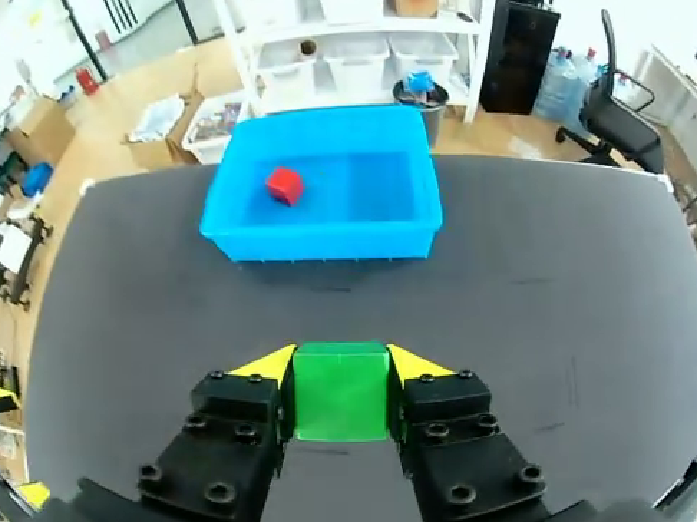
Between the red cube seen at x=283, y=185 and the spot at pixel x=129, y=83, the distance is 3.321 m.
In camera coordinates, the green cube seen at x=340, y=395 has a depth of 0.105 m.
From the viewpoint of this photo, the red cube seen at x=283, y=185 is 0.327 m away.
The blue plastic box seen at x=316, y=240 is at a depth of 0.274 m.
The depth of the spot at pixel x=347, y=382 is 0.106 m.
